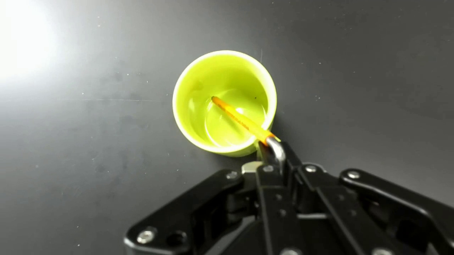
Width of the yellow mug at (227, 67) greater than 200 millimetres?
No
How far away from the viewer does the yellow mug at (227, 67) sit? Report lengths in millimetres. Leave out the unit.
239
